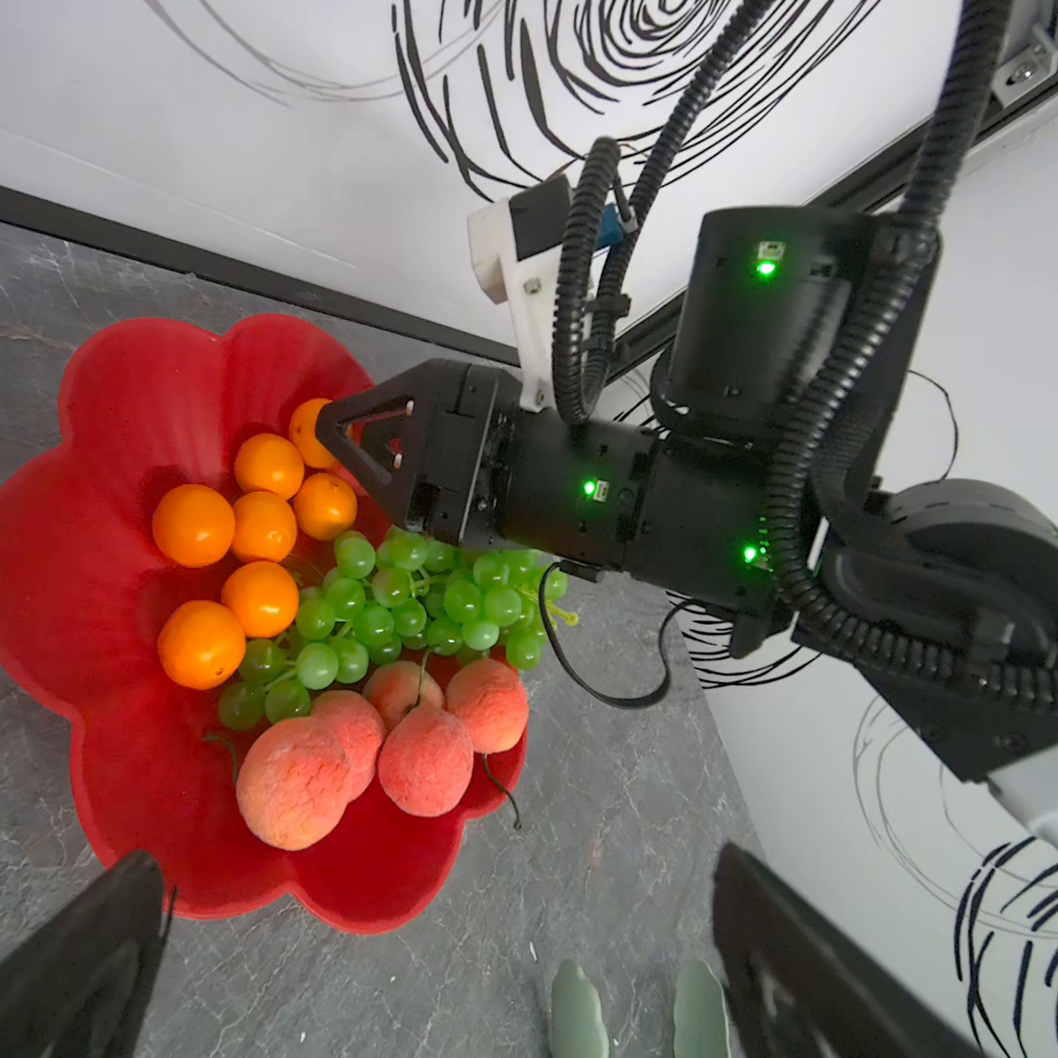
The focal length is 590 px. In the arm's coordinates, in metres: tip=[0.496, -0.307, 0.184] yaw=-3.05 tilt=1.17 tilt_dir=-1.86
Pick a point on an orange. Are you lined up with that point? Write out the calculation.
Orange: pixel (202, 641)
Where the gripper would land, going straight down: (95, 910)
Gap right in the picture ≈ 0.006 m
Gap up in the picture ≈ 0.085 m
Picture right, in the arm's axes = (cos(yaw), sin(yaw)) = (cos(-3.05), sin(-3.05)) = (-0.996, -0.091)
Picture up, in the arm's axes = (-sin(yaw), cos(yaw)) = (0.091, -0.996)
Move = gap right · picture right + gap up · picture up = 0.006 · (-0.996, -0.091) + 0.085 · (0.091, -0.996) = (0.002, -0.085) m
Target = tip + move = (0.496, -0.307) + (0.002, -0.085) = (0.498, -0.392) m
Length of the move = √(0.002² + (-0.085)²) = 0.085 m
Lined up (within 0.02 m)? 0.085 ≥ 0.02, so no
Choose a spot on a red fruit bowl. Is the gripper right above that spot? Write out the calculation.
Red fruit bowl: pixel (167, 391)
Where the gripper would land, going straight down: (95, 910)
Gap right in the picture ≈ -0.034 m (as if seen from straight overhead; perspective puts the point's pixel right of the landing spot)
Gap up in the picture ≈ 0.176 m
Picture right, in the arm's axes = (cos(yaw), sin(yaw)) = (cos(-3.05), sin(-3.05)) = (-0.996, -0.091)
Picture up, in the arm's axes = (-sin(yaw), cos(yaw)) = (0.091, -0.996)
Move = gap right · picture right + gap up · picture up = -0.034 · (-0.996, -0.091) + 0.176 · (0.091, -0.996) = (0.050, -0.172) m
Target = tip + move = (0.496, -0.307) + (0.050, -0.172) = (0.546, -0.479) m
Length of the move = √(0.050² + (-0.172)²) = 0.179 m
Lined up (within 0.02 m)? 0.179 ≥ 0.02, so no
